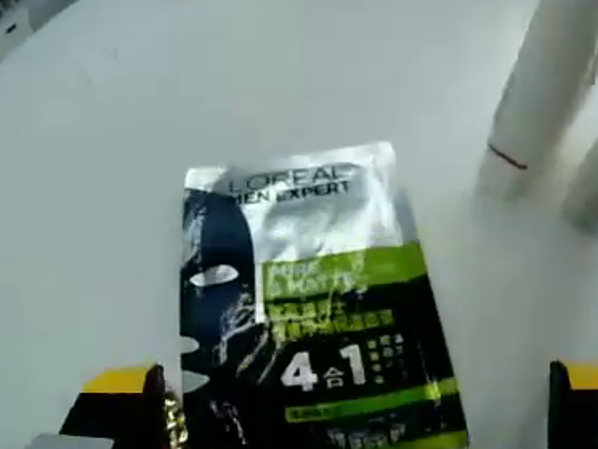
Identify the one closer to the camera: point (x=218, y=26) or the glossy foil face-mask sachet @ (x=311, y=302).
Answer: The glossy foil face-mask sachet @ (x=311, y=302)
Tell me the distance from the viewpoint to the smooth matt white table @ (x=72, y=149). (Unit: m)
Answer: 0.237 m
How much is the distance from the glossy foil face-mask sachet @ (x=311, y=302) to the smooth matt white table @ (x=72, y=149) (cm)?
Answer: 23.9 cm
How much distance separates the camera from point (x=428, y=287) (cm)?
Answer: 14.0 cm
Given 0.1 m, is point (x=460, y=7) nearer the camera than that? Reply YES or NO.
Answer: NO
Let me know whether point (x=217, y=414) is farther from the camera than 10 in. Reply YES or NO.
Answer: NO
